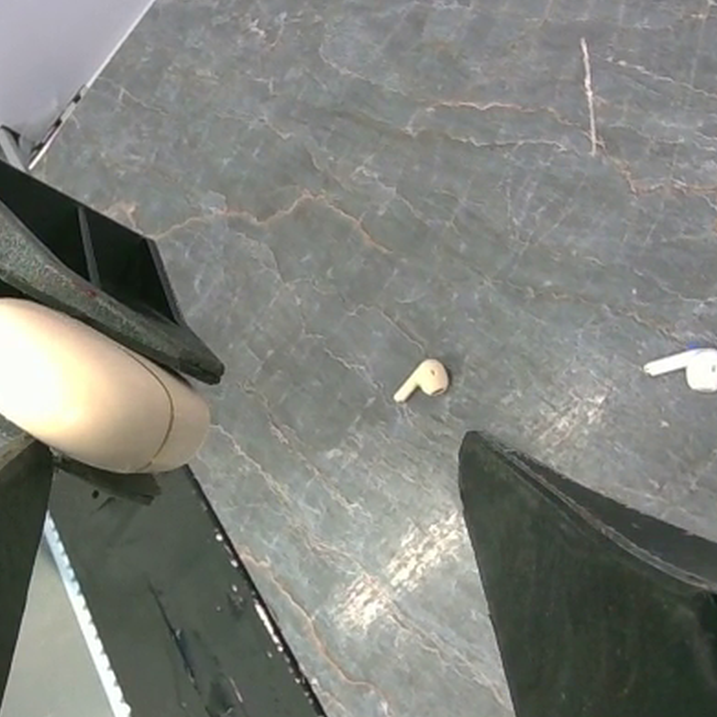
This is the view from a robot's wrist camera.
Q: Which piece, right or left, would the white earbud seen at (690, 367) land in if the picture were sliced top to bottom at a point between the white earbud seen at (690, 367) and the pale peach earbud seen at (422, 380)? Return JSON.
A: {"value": "right"}
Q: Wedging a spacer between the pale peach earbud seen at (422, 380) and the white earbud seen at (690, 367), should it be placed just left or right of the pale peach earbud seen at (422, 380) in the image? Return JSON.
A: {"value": "right"}
